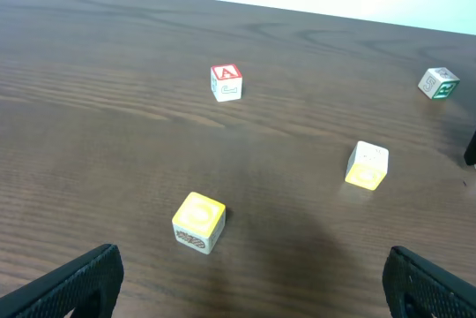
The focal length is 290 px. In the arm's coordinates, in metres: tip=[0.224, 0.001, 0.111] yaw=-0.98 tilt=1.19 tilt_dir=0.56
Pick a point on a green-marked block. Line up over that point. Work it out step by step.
Green-marked block: at (439, 83)
Where the gripper would land: below the picture
Offset right in the picture ~ 0.253 m
Offset up in the picture ~ 0.282 m
Picture right, in the arm's axes = (cos(yaw), sin(yaw)) = (cos(-0.98), sin(-0.98)) = (0.557, -0.830)
Picture up, in the arm's axes = (-sin(yaw), cos(yaw)) = (0.830, 0.557)
Move = offset right * picture right + offset up * picture up = 0.253 * (0.557, -0.830) + 0.282 * (0.830, 0.557) = (0.375, -0.053) m
New position = tip + move = (0.224, 0.001) + (0.375, -0.053) = (0.599, -0.052) m
Length of the move = sqrt(0.375**2 + (-0.053)**2) = 0.379 m
Lined up to begin with (within 0.02 m)? 0.379 >= 0.02, so no
